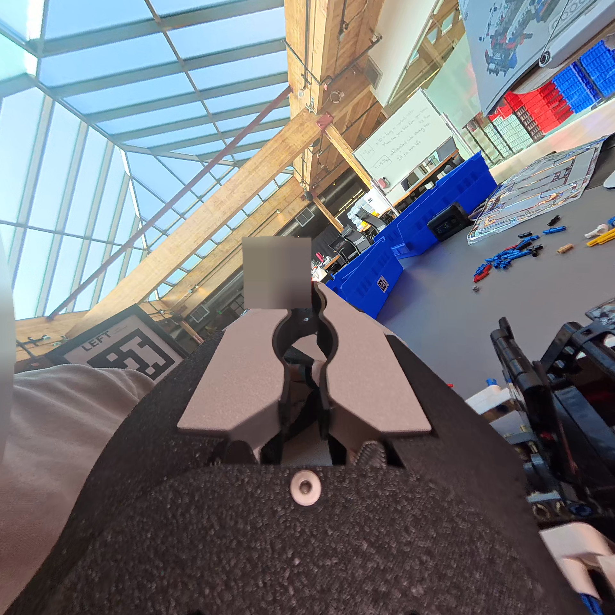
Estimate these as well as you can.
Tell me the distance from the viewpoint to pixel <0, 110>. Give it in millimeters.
From the viewpoint of this photo, pixel <0, 110> is 3476 millimeters away.
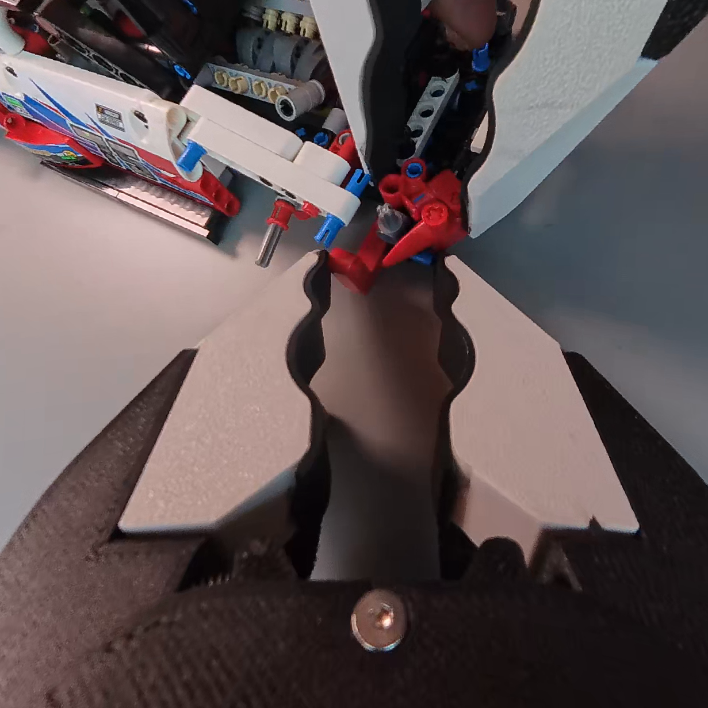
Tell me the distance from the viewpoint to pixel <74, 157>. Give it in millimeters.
From the viewpoint of this photo, pixel <74, 157> is 189 millimeters away.
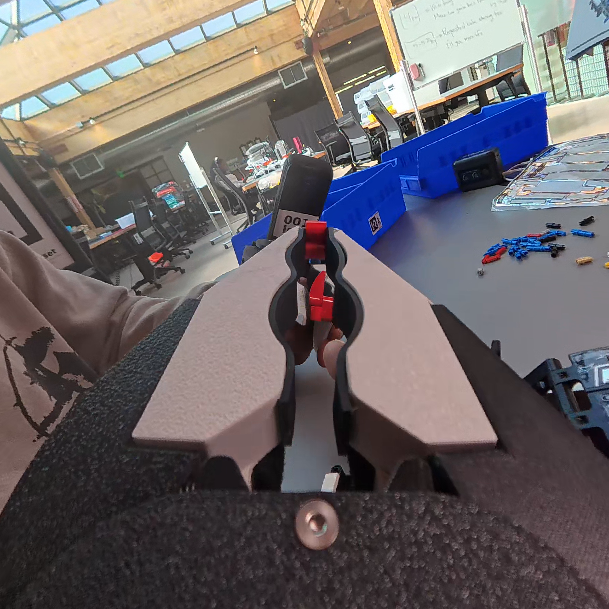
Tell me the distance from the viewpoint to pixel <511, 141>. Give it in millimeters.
From the viewpoint of this photo, pixel <511, 141> is 673 millimeters away.
